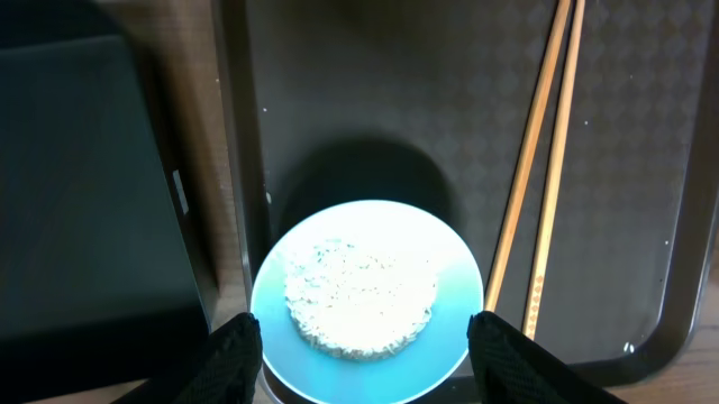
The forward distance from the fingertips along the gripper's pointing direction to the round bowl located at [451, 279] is 10 cm.
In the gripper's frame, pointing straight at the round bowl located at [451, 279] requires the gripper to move down.
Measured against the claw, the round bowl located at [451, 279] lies right.
